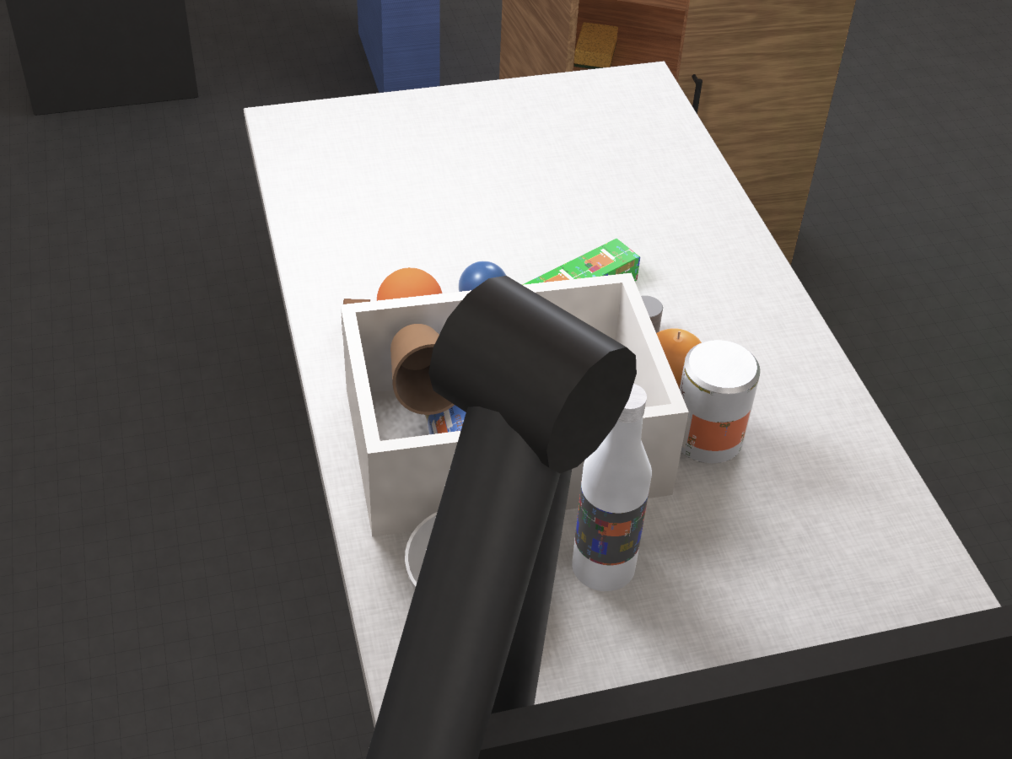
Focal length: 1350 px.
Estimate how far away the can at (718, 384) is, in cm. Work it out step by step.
True size ≈ 12.4 cm
Edges: (704, 462), (727, 342)
Size in pixels = √((727 - 704)² + (462 - 342)²) = 122 px
Distance = focal length × true size / size in pixels = 1350 × 12.4 / 122 = 137.2 cm
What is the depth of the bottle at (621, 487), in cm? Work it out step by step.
True size ≈ 5.9 cm
Edges: (581, 482), (649, 491)
Size in pixels = √((649 - 581)² + (491 - 482)²) = 69 px
Distance = focal length × true size / size in pixels = 1350 × 5.9 / 69 = 115.4 cm
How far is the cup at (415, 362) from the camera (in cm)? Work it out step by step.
True size ≈ 8.9 cm
Edges: (408, 326), (427, 414)
Size in pixels = √((427 - 408)² + (414 - 326)²) = 90 px
Distance = focal length × true size / size in pixels = 1350 × 8.9 / 90 = 133.5 cm
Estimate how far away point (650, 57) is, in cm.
276.9
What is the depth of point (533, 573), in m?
0.748
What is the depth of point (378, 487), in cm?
123.9
